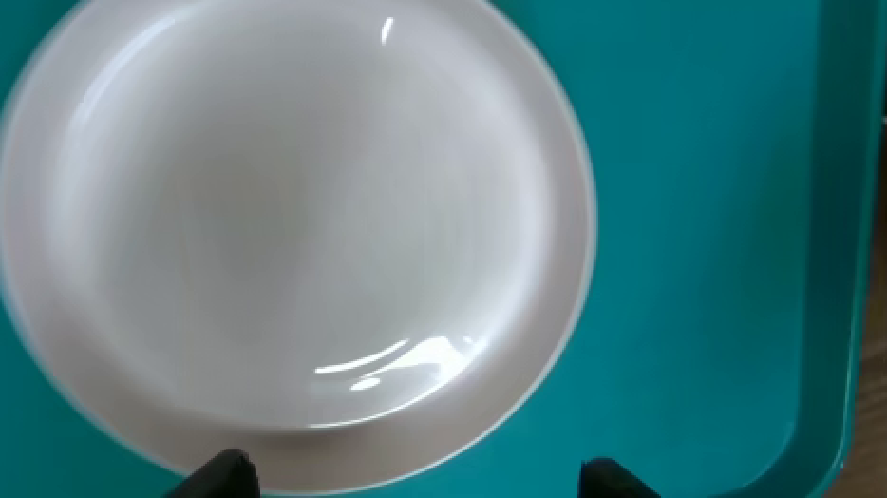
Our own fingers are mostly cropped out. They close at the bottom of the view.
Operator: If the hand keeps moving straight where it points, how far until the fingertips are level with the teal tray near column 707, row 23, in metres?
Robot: About 0.147 metres along the axis.
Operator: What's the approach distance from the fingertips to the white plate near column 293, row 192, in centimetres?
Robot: It's 12.5 centimetres.
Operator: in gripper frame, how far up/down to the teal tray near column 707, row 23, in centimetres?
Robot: Move 5.4 centimetres up.
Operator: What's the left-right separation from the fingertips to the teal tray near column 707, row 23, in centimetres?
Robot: 9.6 centimetres right or so.
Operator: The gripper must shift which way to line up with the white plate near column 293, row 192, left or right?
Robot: That's left.
